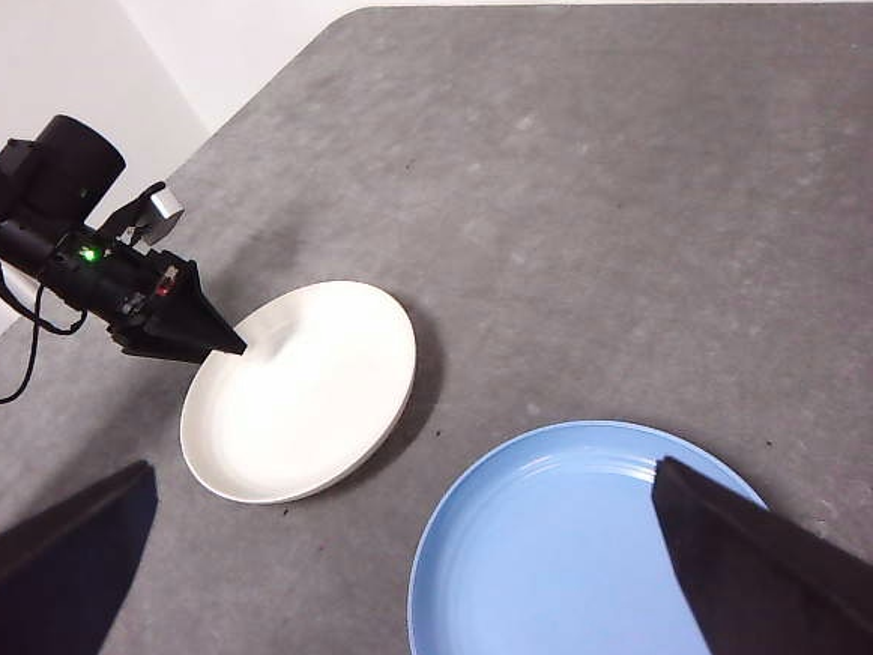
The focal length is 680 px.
Input: How far does the hand need to go straight ahead to be even with the blue plate near (544, 579)? Tell me briefly.
Output: 19.8 cm more.
Input: Say whether the arm needs to shift left or right to align with the white plate near (283, 416). Tell me briefly.
Output: My answer: left.
Input: What would it take, sideways and vertically, for the arm to point at the blue plate near (544, 579)? Answer in a sentence.
Output: Correction is 7.8 cm to the right and 20.3 cm down.
Input: How far does the arm still need to advance before the fingertips are even with the white plate near (283, 416)? Tell me briefly.
Output: Approx. 36.4 cm.
